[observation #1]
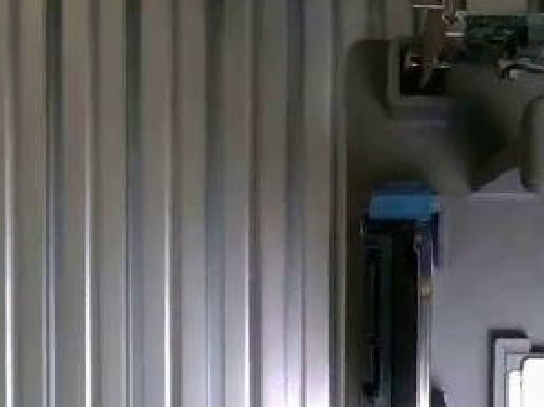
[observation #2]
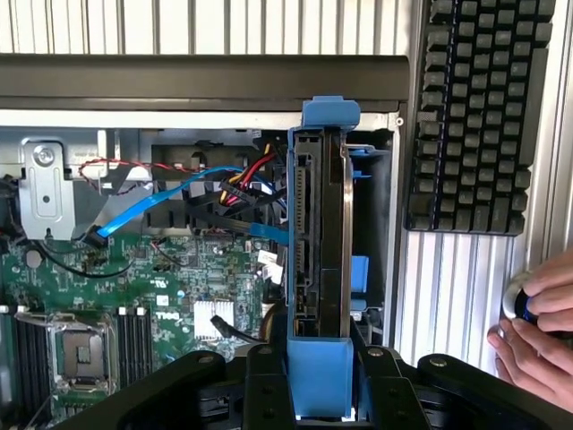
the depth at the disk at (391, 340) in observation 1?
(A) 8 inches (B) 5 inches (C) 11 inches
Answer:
A
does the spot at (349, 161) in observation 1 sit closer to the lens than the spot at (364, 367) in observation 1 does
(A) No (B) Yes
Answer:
A
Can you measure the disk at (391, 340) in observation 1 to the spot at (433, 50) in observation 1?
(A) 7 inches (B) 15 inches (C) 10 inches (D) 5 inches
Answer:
D
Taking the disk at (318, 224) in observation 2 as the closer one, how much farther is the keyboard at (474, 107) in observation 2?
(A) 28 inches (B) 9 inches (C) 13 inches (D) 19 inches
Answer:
B
